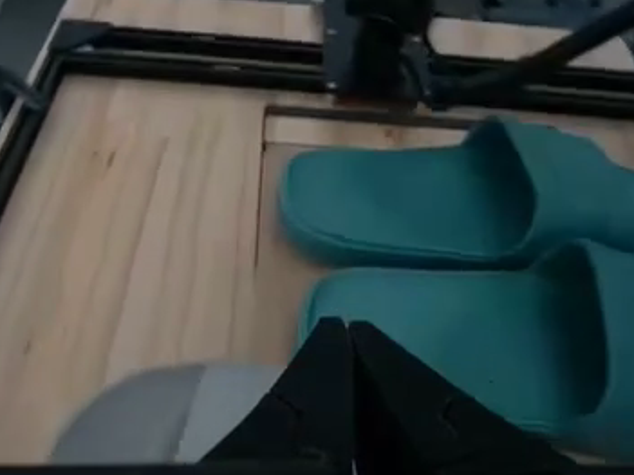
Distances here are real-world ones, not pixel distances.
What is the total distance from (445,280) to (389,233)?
0.137ft

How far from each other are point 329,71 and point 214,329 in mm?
351

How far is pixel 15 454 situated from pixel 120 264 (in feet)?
0.579

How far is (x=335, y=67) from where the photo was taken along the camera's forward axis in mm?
689

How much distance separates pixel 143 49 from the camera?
2.292 feet

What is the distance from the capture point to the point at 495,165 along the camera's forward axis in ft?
1.215

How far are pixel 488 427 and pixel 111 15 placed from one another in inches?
31.29

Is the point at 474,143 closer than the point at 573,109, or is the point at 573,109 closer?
the point at 474,143

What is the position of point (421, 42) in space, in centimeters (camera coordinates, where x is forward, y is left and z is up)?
(67.1, -11.7, 22.0)

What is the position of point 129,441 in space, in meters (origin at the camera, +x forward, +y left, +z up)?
(0.242, 0.080, -0.087)

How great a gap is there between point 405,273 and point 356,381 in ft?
0.808

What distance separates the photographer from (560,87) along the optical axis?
2.428 feet

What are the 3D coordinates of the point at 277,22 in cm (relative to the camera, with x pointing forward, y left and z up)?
(77.1, 5.3, 28.2)

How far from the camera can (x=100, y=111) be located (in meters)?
0.637

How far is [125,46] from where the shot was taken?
0.697 meters

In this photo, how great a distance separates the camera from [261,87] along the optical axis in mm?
691

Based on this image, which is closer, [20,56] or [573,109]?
[573,109]

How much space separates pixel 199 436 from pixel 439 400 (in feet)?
0.580

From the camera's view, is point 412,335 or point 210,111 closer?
point 412,335

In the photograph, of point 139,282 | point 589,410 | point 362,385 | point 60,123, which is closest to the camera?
point 362,385

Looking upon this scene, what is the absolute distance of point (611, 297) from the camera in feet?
0.931

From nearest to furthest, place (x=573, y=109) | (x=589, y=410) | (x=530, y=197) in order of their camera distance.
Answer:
(x=589, y=410) < (x=530, y=197) < (x=573, y=109)

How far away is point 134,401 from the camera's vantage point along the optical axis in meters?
0.254
